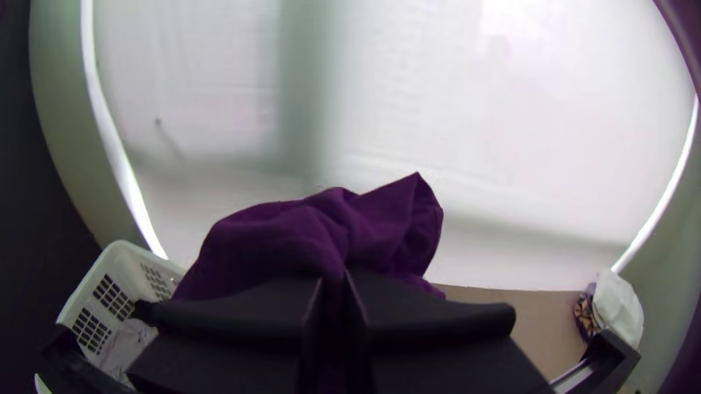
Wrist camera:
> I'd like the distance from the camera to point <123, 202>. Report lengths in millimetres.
Depth: 562 millimetres.
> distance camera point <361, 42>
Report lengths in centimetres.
Around 30 centimetres.
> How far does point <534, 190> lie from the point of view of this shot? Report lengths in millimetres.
It's about 409 millimetres away.
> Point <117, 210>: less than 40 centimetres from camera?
No
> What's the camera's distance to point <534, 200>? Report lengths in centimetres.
It's roughly 42 centimetres from the lens.
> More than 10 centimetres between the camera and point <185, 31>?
Yes
